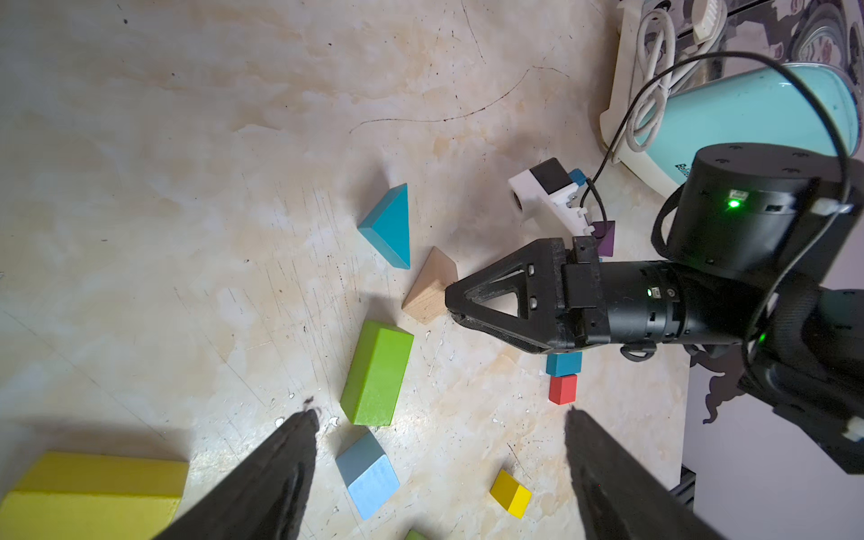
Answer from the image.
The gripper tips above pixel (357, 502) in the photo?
yes

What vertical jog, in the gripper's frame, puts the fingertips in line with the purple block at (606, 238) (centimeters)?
5.5 cm down

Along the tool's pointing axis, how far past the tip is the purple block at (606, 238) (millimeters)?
272 mm

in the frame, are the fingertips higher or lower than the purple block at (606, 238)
lower

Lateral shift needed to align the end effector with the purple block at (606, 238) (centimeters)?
20.7 cm right

